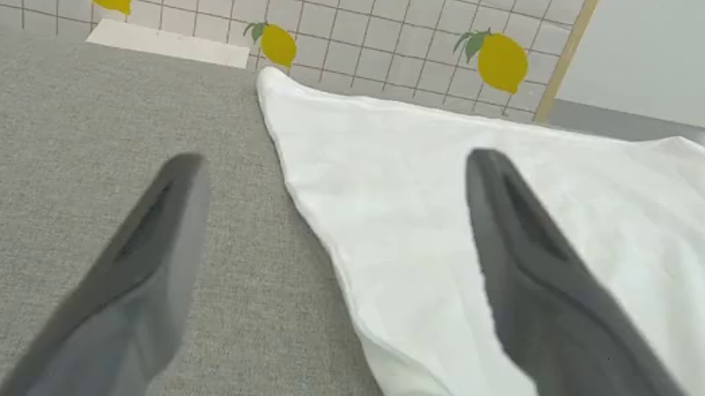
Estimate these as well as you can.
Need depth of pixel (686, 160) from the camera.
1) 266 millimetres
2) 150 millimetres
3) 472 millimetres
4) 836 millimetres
3
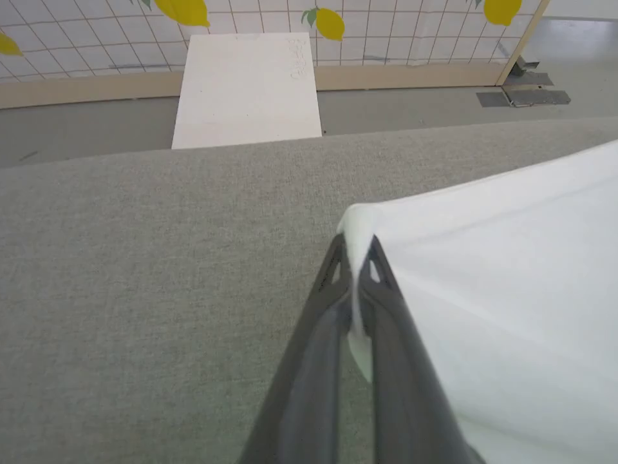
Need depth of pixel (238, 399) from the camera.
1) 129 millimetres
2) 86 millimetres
1
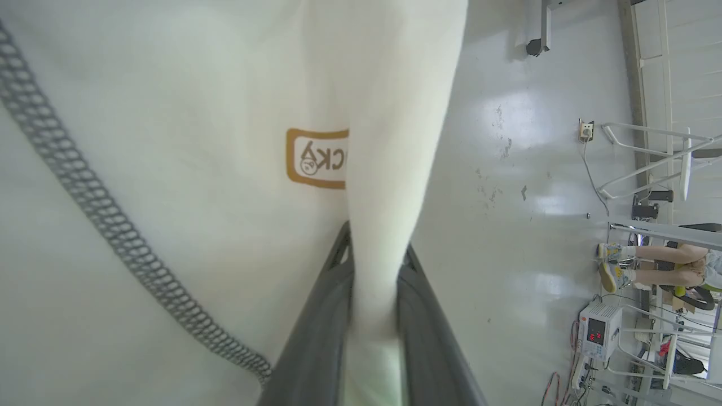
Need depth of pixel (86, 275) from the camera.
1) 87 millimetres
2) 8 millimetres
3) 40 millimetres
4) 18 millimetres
1
